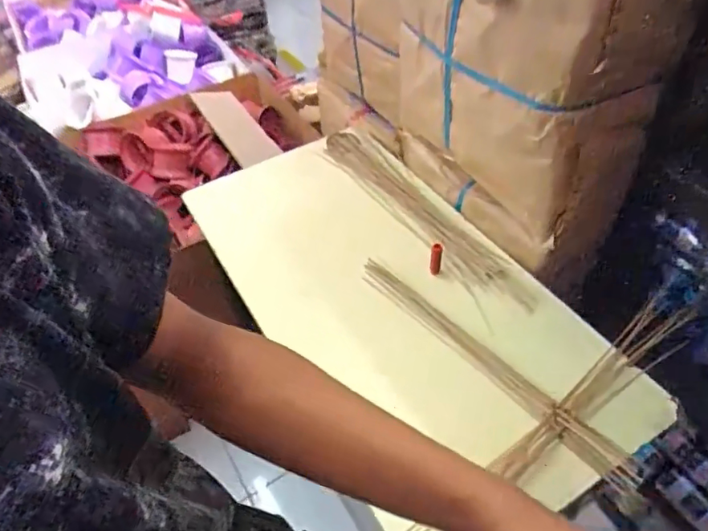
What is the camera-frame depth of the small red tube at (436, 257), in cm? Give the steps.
Edges: (437, 243), (434, 275)
Real size across the view ≈ 5.1 cm
Size in the image = √((437 - 434)² + (275 - 243)²) = 32 px
Focal length ≈ 530 px
Distance from the camera = focal length · real size / size in the image = 530 · 5.1 / 32 = 84.5 cm
